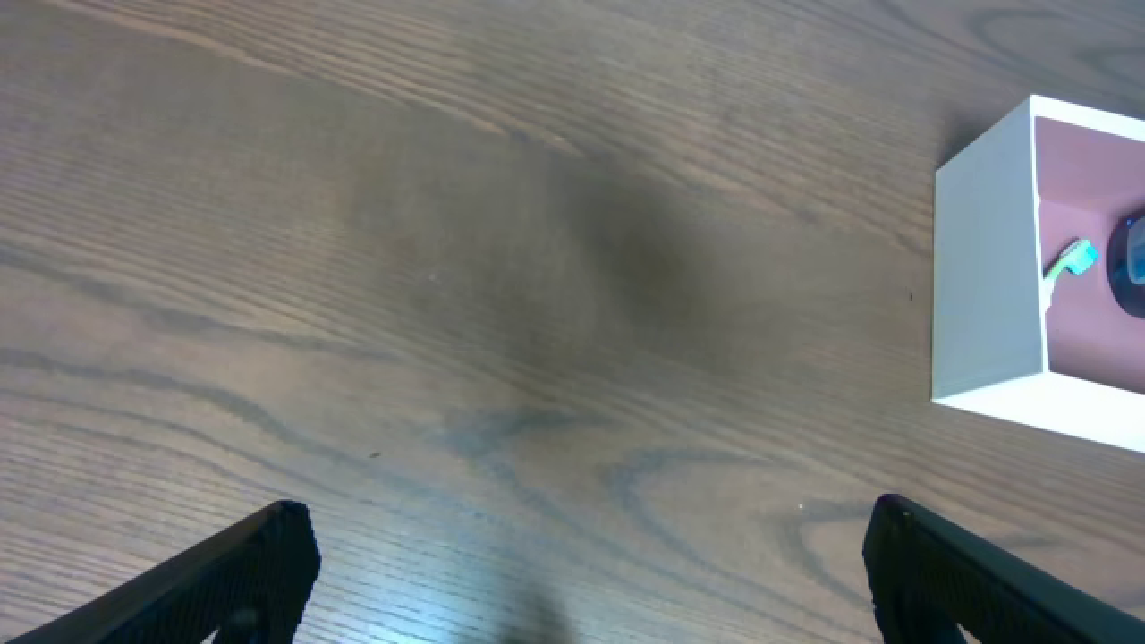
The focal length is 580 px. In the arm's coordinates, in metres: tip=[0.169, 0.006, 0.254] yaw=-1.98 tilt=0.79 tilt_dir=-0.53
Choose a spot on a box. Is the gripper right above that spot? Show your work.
Box: pixel (995, 251)
Where the gripper would land: (524, 520)
Error right in the picture ≈ 0.292 m
Error up in the picture ≈ 0.164 m
Picture right, in the arm's axes = (cos(yaw), sin(yaw)) = (cos(-1.98), sin(-1.98)) = (-0.398, -0.917)
Picture up, in the arm's axes = (-sin(yaw), cos(yaw)) = (0.917, -0.398)
Move = error right × picture right + error up × picture up = 0.292 × (-0.398, -0.917) + 0.164 × (0.917, -0.398) = (0.034, -0.333) m
Goal = tip + move = (0.169, 0.006) + (0.034, -0.333) = (0.203, -0.327) m
Length of the move = √(0.034² + (-0.333)²) = 0.335 m
Lined up (within 0.02 m)? 0.335 ≥ 0.02, so no
